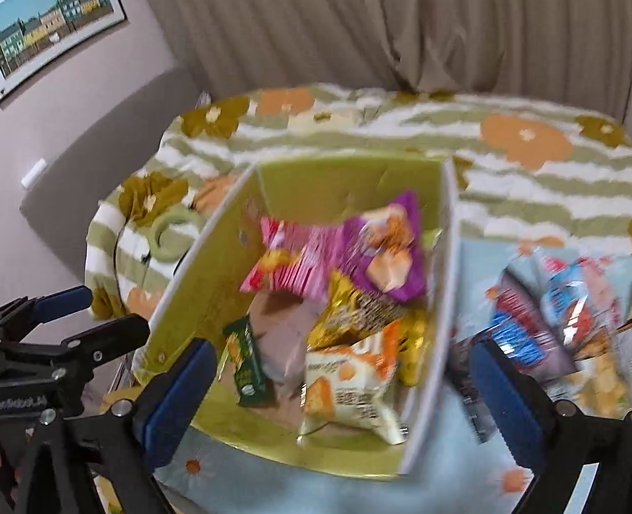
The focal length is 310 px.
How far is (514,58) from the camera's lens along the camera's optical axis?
85.5 centimetres

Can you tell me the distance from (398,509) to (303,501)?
0.093 metres

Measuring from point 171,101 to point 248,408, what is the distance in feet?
4.753

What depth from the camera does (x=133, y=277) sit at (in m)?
0.819

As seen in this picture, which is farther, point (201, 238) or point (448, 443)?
point (201, 238)

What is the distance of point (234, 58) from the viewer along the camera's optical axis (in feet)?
4.083

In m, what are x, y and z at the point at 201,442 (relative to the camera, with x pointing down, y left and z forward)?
(0.220, 0.142, 0.300)

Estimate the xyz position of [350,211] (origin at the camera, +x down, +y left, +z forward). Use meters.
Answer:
(-0.060, -0.046, 0.402)

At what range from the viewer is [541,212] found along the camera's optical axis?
1.851 feet

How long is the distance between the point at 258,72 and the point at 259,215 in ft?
4.109

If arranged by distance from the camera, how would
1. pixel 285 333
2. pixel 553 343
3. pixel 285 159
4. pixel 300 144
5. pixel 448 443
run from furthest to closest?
1. pixel 300 144
2. pixel 285 159
3. pixel 285 333
4. pixel 448 443
5. pixel 553 343

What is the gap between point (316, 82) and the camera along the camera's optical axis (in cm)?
130.8

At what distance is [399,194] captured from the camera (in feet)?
1.154

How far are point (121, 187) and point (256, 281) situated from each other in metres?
0.845

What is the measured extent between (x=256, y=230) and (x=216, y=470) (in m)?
0.309

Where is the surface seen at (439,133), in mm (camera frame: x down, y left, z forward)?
(-374, -367, 820)

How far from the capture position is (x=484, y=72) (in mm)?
948

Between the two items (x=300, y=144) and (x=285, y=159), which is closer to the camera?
(x=285, y=159)

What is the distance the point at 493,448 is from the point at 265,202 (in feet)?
1.335

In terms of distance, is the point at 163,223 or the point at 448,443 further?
the point at 163,223

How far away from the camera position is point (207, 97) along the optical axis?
1412 millimetres

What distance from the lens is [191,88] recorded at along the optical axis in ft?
4.348

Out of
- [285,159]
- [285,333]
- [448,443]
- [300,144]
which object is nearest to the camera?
[448,443]
